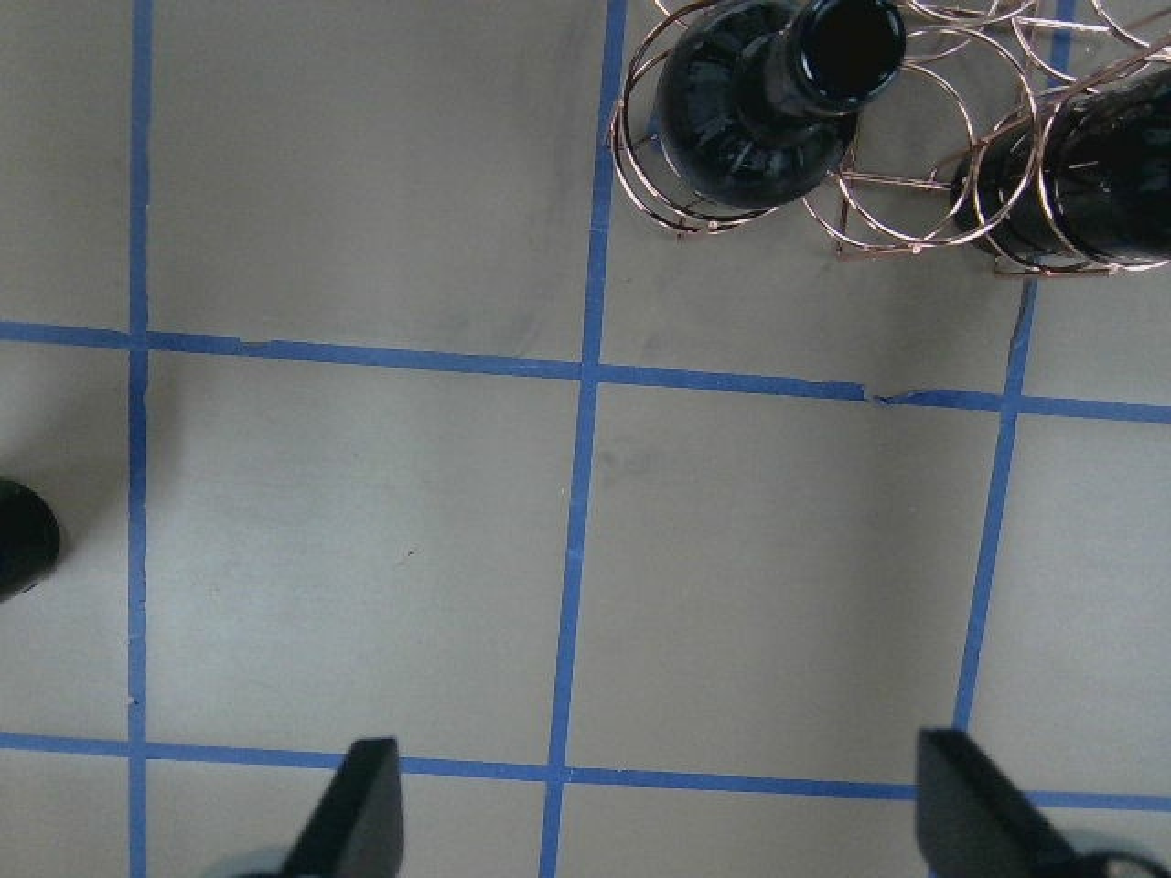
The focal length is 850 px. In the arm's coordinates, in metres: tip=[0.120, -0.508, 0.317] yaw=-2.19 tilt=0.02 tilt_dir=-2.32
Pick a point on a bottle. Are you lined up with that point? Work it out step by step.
Bottle: at (765, 83)
Going straight down, the gripper lands at: (600, 489)
Offset right in the image ≈ 0.042 m
Offset up in the image ≈ 0.150 m
Image right, in the arm's axes = (cos(yaw), sin(yaw)) = (cos(-2.19), sin(-2.19)) = (-0.580, -0.814)
Image up, in the arm's axes = (-sin(yaw), cos(yaw)) = (0.814, -0.580)
Move = offset right × image right + offset up × image up = 0.042 × (-0.580, -0.814) + 0.150 × (0.814, -0.580) = (0.098, -0.121) m
Target = tip + move = (0.120, -0.508) + (0.098, -0.121) = (0.218, -0.629) m
Length of the move = √(0.098² + (-0.121)²) = 0.156 m
Lined up (within 0.02 m)? 0.156 ≥ 0.02, so no
